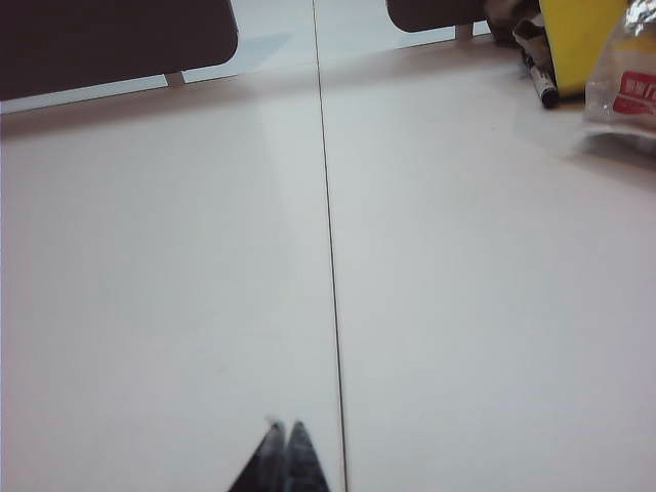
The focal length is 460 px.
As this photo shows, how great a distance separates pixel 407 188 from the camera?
0.374 metres

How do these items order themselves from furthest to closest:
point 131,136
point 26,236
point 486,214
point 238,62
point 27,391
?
point 238,62 → point 131,136 → point 26,236 → point 486,214 → point 27,391

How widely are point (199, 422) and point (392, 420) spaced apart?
0.094m

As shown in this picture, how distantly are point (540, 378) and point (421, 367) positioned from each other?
0.056 m

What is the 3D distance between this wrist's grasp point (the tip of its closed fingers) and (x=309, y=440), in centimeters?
13.0

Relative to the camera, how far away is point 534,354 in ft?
0.774

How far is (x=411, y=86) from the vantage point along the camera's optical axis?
54.4 centimetres

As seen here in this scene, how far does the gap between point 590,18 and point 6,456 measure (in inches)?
21.78

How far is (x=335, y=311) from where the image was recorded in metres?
0.279

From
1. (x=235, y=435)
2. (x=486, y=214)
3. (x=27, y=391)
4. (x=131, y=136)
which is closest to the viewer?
(x=235, y=435)

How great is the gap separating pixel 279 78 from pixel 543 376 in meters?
0.530

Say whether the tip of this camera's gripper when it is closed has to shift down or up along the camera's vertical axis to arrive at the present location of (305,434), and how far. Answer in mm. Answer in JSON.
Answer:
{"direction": "down", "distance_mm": 51}

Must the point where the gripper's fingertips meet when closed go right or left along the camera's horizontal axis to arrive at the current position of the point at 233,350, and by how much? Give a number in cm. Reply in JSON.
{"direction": "left", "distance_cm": 4.8}

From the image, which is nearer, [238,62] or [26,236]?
[26,236]

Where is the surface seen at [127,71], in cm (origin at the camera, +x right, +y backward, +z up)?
(-28.1, -63.7, 23.6)

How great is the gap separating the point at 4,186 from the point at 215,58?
1.001 feet

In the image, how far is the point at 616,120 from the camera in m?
0.360

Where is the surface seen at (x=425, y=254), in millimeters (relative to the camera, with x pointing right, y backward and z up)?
(61, -307, -7)

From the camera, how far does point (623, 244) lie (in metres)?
0.290

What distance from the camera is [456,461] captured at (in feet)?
0.653

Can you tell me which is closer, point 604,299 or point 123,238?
point 604,299

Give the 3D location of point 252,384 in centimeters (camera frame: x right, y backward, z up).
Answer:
(-4.2, -24.4, -7.3)

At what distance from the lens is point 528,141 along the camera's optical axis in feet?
1.334

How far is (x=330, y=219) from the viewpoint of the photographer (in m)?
0.354

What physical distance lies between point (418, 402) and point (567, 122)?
32.3cm

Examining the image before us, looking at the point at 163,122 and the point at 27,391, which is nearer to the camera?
the point at 27,391

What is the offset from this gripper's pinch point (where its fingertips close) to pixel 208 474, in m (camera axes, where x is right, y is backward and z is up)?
(-0.047, -0.113, -0.065)
